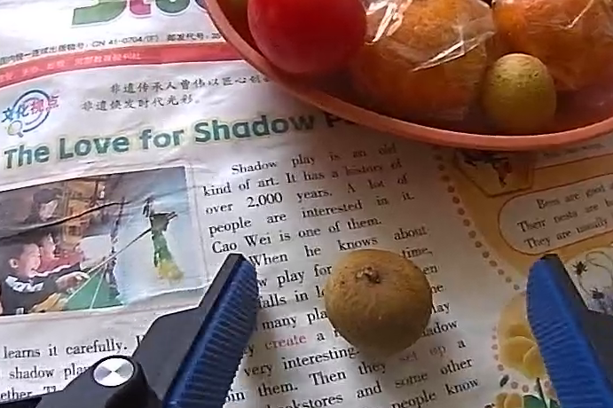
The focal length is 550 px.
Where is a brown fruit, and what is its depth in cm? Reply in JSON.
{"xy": [377, 295], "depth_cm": 11.1}
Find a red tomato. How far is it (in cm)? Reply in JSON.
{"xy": [302, 11], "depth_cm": 11.9}
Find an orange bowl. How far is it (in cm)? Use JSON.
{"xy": [599, 111], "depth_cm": 15.9}
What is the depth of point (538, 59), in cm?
15.6
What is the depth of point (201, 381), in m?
0.079
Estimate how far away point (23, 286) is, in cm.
10.9
